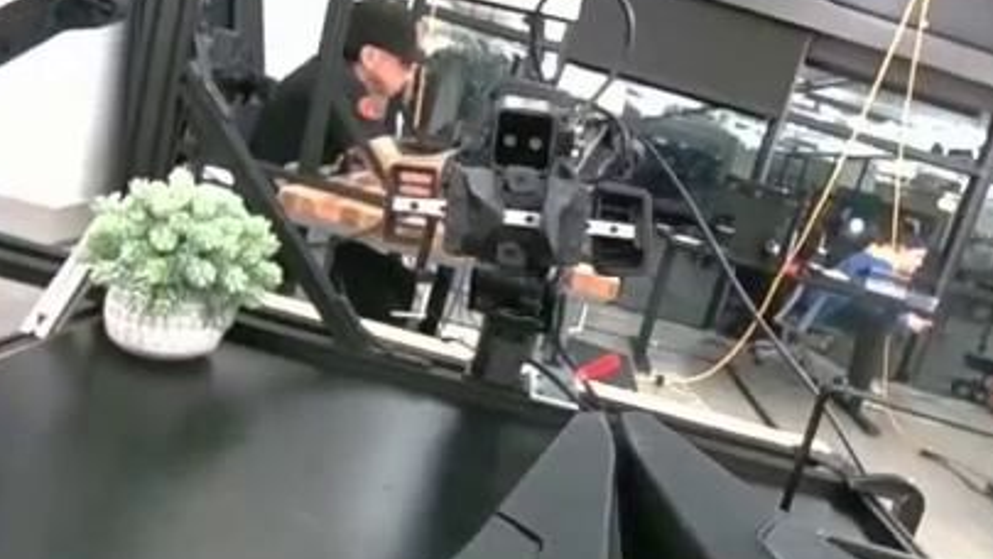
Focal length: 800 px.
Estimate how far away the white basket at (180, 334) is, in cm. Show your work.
Real size ≈ 9.6 cm
Edge pixels: (104, 320), (220, 337)
Size in the image = sqrt((220 - 104)^2 + (337 - 320)^2) = 117 px
Depth = focal length * real size / size in the image = 800 * 9.6 / 117 = 65.6 cm
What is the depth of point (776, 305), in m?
4.586
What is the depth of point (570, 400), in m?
0.812
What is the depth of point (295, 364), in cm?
79.0
